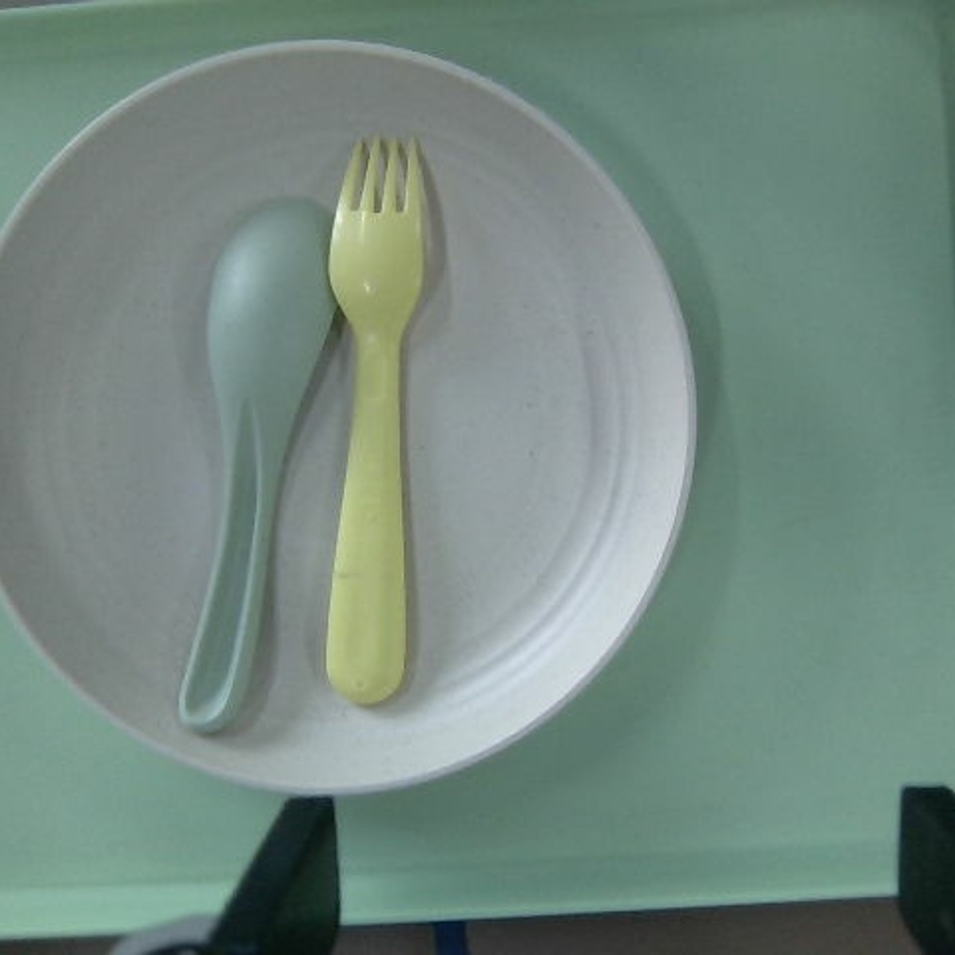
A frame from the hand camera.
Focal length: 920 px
Query: Is the plate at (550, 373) higher or lower than the gripper's aim point in the wrist camera, and by what distance?
Result: Up 7.7 cm
Query: The spoon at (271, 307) — depth?
Result: ~25.4 cm
Query: How far must the end effector travel sideways and vertically to aim directly at the spoon?
Result: Left 8.7 cm / up 9.5 cm
Query: Looking at the image, how far left or right of the fingertips is the plate?
Result: Left 1.1 cm
Query: What is the vertical displacement of the fork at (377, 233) from the gripper axis in the gripper's frame?
Result: Up 11.5 cm
Query: How much more must the gripper move forward for its fingers to be level with the fork?
Result: ~10.6 cm
Query: so is the fork left of the tool tip or what
Return a boolean.
Result: True
Query: Forward gap along the gripper's pointing direction between gripper tips and the plate?
Result: ~11.7 cm
